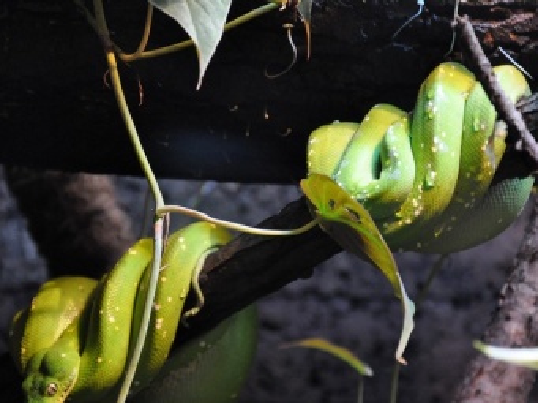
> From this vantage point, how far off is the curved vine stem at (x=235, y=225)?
86.2 cm
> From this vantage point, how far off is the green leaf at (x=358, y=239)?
83.3 cm
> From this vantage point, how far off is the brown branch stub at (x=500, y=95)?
80.6 cm
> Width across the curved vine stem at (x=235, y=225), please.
0.4 cm
